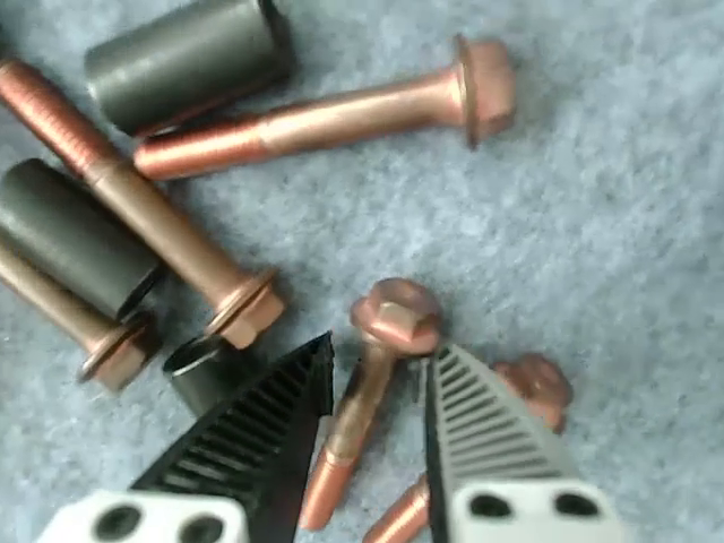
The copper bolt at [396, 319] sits 4.0 inches from the camera.
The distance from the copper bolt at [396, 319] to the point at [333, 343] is 1.0 inches.
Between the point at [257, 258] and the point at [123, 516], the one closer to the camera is the point at [123, 516].
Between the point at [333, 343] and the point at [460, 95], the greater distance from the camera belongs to the point at [333, 343].
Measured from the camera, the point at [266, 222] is 4.5 inches away.
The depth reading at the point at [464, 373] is 4.1 inches.
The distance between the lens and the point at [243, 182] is 4.4 inches.
